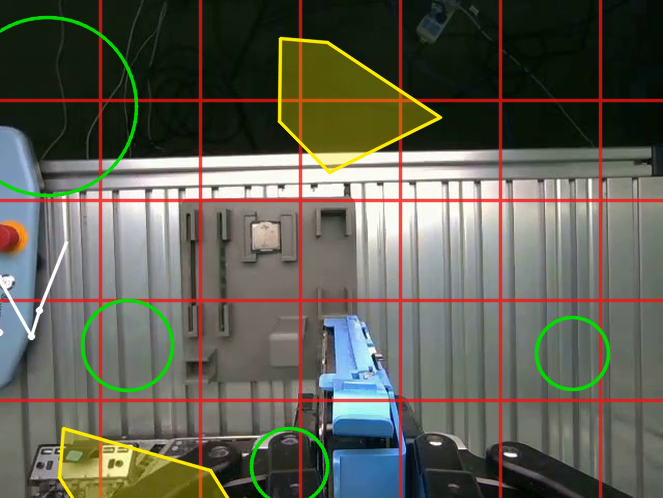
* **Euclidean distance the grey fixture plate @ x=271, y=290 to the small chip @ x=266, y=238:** 63 millimeters
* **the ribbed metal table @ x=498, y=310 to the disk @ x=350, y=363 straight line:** 393 millimeters
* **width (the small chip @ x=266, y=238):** 32 millimeters
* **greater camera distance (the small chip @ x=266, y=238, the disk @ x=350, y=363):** the small chip
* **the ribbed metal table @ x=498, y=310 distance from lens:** 504 millimeters
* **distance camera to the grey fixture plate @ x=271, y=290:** 487 millimeters
